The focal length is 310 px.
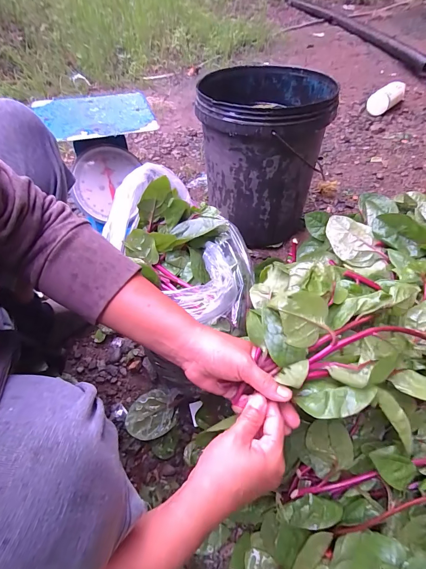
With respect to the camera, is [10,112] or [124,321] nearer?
[124,321]

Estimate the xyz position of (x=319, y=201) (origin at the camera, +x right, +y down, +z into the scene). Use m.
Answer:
(0.346, -0.269, 0.989)

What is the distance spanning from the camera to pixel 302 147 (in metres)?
0.643

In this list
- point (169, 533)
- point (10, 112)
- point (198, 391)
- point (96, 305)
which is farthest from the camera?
point (198, 391)

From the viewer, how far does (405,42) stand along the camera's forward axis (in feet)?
5.677

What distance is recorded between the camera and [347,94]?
1534mm

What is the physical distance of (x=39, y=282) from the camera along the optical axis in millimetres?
329

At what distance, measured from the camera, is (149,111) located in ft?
2.725

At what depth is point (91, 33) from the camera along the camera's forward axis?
203.2cm

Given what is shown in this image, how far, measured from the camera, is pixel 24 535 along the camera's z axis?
16.1 centimetres

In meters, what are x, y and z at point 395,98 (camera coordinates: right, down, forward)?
(0.800, -0.814, 1.337)

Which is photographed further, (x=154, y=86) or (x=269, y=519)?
(x=154, y=86)

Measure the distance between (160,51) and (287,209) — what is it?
196.9 cm

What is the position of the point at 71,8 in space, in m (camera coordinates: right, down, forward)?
(-0.963, -1.873, 2.077)

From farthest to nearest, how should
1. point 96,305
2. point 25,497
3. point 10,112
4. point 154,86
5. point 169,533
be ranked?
1. point 154,86
2. point 10,112
3. point 96,305
4. point 169,533
5. point 25,497

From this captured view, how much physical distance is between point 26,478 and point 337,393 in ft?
0.844

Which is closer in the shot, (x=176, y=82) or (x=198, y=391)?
(x=198, y=391)

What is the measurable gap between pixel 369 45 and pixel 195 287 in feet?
7.321

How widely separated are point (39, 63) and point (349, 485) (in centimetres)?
244.8

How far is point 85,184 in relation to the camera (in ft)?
2.804

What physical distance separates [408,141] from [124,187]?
1.183m

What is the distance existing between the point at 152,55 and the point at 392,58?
4.747ft

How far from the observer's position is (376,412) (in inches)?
16.11
